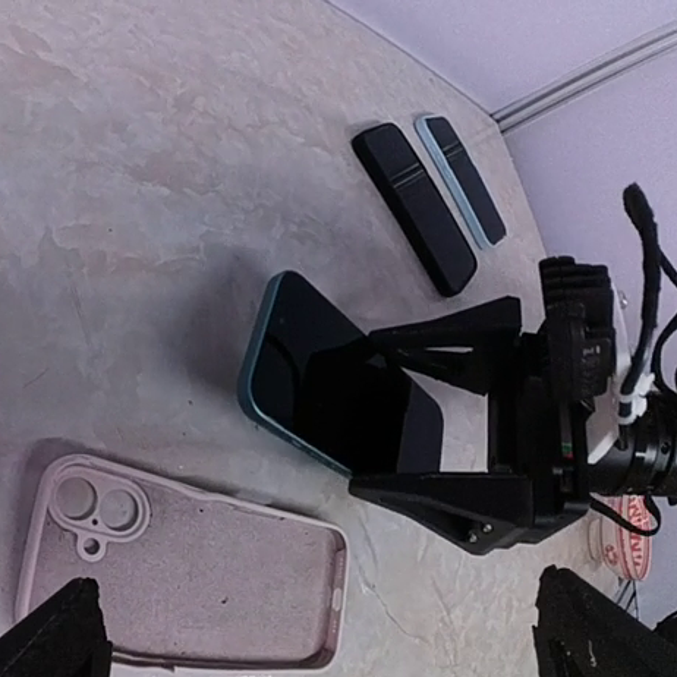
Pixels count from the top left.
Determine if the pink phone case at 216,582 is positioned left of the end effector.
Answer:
yes
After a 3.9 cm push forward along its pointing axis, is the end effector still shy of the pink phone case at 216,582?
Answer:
yes
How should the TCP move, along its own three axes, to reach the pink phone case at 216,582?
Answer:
4.2 cm to the left / 9.0 cm down / 7.8 cm forward
